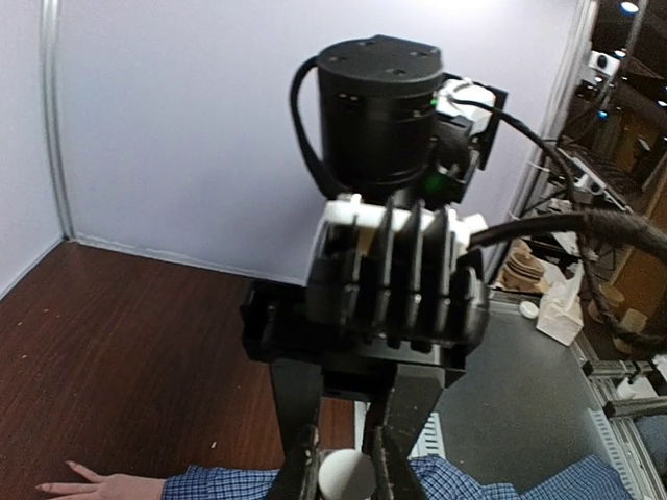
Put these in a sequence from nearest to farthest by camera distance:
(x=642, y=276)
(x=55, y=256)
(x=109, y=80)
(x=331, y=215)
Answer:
1. (x=331, y=215)
2. (x=109, y=80)
3. (x=55, y=256)
4. (x=642, y=276)

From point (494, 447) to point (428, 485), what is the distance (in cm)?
18.1

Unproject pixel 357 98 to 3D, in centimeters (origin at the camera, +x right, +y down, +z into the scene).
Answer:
(0.6, -6.5, 13.0)

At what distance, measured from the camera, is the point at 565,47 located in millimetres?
479

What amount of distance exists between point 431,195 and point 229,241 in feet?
1.859

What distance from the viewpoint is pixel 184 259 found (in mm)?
696

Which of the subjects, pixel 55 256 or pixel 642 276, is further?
pixel 642 276

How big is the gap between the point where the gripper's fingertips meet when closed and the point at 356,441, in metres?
0.392

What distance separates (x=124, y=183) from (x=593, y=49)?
1.005 m

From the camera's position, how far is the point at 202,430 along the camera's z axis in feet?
1.311

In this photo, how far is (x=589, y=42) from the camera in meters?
0.449

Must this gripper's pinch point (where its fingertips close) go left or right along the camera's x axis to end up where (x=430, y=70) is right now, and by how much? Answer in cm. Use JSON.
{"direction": "right", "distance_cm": 3.6}

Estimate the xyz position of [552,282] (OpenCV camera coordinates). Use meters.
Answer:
(0.563, 0.059, 0.827)

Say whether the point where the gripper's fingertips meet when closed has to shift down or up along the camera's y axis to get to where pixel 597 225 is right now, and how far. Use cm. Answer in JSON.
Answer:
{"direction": "up", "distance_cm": 6.1}

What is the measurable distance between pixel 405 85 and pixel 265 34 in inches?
20.38

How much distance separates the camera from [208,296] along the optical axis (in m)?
0.619

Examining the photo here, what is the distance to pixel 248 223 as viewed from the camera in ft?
2.255

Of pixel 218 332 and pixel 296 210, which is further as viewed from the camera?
pixel 296 210

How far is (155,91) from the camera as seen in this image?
0.549m

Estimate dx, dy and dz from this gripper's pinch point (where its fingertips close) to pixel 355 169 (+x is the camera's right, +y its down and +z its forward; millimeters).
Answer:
(5, -95, 63)

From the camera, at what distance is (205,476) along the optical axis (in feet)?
1.003

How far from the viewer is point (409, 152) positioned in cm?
15.0

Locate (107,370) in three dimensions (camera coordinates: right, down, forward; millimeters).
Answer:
(-354, 165, 431)

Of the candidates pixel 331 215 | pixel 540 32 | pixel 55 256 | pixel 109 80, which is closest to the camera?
pixel 331 215

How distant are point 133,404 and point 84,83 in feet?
2.070

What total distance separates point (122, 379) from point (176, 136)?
44.7cm
